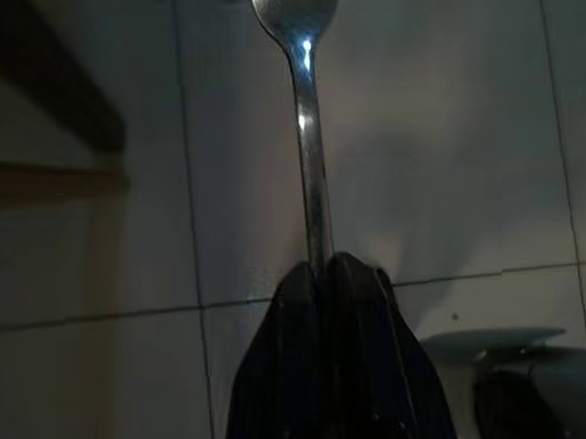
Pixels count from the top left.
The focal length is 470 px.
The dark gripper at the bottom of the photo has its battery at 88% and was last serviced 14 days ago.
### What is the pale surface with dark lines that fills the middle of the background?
A tiled surface.

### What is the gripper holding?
The handle of a metal utensil.

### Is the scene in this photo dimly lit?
Yes, it's quite dark.

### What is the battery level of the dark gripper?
The gripper's battery is at 88%.

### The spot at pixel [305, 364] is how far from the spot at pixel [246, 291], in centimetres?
60.6 cm

